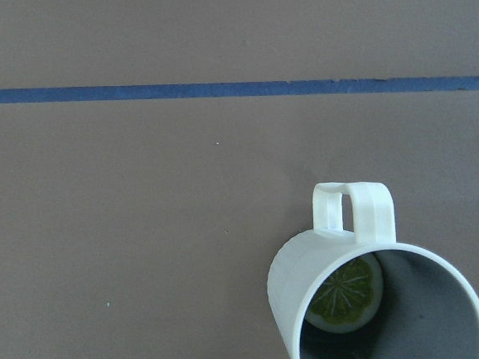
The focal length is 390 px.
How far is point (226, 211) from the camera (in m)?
0.26
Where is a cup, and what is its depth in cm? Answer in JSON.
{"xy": [428, 317], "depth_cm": 20.3}
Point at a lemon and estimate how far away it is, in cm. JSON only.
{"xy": [346, 300], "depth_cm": 24.3}
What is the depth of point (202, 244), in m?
0.26
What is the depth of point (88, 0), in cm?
27.1
